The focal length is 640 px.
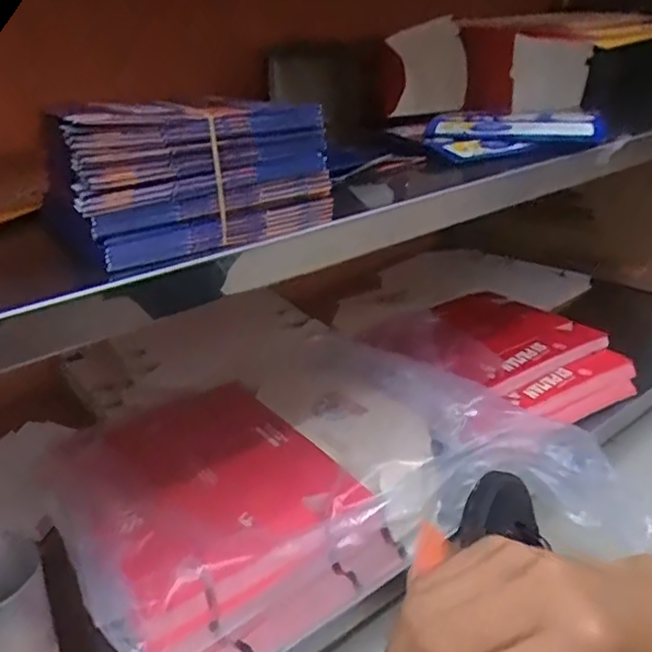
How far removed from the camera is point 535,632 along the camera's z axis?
0.196 m

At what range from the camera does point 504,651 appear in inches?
7.75

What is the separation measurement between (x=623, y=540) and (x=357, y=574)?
28.8 cm

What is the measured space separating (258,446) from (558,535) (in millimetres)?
331

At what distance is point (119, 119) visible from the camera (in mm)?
378

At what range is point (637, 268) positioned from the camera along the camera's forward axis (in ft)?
4.368

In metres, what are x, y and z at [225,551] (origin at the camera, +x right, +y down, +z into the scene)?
(-0.086, 0.195, 0.557)

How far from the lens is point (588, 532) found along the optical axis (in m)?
0.679

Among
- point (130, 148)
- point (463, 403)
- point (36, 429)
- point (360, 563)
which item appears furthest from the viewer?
point (36, 429)

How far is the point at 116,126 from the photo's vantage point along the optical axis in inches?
14.80

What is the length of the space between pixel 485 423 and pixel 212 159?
1.441 ft

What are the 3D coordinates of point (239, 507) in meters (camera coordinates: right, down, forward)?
(-0.083, 0.173, 0.617)

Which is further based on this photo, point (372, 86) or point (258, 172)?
point (372, 86)

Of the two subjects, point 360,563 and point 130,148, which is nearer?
point 130,148

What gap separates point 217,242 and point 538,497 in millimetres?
465

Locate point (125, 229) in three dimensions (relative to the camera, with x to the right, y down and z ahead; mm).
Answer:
(-120, -58, 387)

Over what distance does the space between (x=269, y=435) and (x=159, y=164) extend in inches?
14.58

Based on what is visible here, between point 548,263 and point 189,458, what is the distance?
100.9cm

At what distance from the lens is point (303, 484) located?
65.2cm

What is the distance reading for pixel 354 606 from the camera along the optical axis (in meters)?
0.607

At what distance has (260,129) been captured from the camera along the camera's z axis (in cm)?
40.6

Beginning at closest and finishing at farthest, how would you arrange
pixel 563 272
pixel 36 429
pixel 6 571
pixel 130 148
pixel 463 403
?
pixel 130 148, pixel 6 571, pixel 463 403, pixel 36 429, pixel 563 272

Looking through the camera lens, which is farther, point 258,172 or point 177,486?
point 177,486
